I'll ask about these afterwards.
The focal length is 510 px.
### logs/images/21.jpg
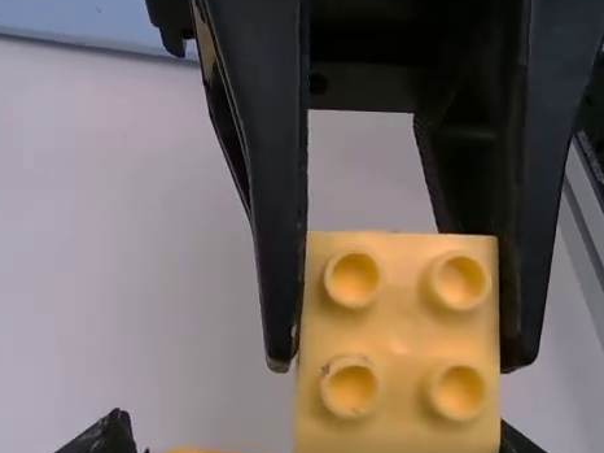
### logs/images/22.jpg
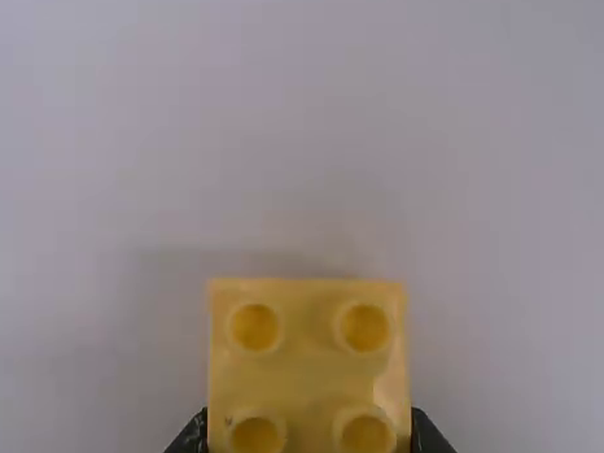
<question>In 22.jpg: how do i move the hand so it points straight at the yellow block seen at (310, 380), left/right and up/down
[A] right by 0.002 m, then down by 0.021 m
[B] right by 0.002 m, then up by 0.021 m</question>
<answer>[B] right by 0.002 m, then up by 0.021 m</answer>
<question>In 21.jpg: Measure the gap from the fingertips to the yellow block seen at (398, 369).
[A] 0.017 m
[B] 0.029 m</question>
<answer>[B] 0.029 m</answer>
